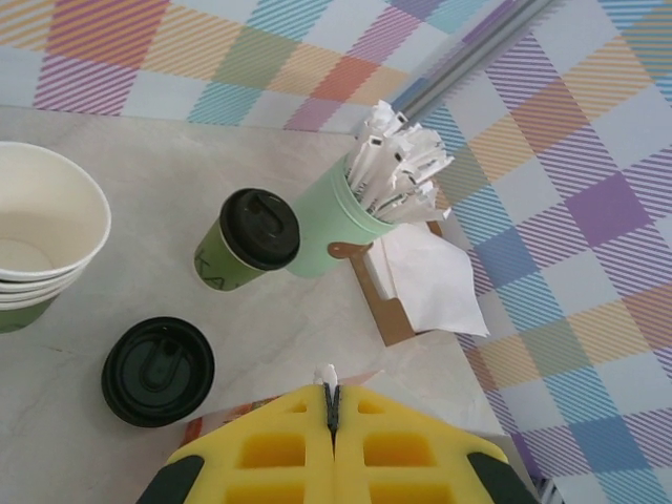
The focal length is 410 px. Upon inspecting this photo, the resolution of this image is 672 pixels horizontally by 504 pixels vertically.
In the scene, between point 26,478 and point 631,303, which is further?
point 631,303

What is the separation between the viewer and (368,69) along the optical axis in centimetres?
63.8

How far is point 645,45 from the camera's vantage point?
1.897ft

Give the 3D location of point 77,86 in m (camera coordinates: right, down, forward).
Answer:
(-0.264, -0.174, 0.426)

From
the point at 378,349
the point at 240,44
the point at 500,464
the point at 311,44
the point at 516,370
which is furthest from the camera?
the point at 516,370

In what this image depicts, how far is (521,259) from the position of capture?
72.9 centimetres

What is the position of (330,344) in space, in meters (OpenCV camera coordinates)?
(0.000, 0.122, 0.549)

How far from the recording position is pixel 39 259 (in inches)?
12.80

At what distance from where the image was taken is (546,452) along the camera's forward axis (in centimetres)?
74.7

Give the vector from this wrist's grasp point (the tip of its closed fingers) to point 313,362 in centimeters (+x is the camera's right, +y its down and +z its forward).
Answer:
(-2.2, 10.2, 42.6)

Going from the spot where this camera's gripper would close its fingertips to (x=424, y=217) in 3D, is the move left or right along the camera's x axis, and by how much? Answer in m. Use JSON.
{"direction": "right", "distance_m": 0.099}

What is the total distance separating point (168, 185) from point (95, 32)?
171mm

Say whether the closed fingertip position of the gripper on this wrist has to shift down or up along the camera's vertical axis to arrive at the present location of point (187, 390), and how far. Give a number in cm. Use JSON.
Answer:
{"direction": "down", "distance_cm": 8.9}

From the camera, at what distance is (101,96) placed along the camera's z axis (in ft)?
1.482

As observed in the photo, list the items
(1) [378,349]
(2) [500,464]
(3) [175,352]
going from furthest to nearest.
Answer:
(1) [378,349], (3) [175,352], (2) [500,464]

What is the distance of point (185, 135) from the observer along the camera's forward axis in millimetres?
545

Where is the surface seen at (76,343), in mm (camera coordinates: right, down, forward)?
(-224, 80, 360)

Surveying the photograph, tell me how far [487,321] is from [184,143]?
615mm

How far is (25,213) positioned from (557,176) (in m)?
0.710

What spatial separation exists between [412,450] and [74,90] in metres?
0.500

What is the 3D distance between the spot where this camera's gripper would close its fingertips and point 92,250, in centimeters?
21.6

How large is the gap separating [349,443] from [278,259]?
338 millimetres

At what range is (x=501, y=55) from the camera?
69.9 cm

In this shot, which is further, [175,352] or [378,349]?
[378,349]

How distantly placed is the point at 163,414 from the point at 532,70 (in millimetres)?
722

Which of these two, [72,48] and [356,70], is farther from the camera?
[356,70]

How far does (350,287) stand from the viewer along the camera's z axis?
62.5 cm
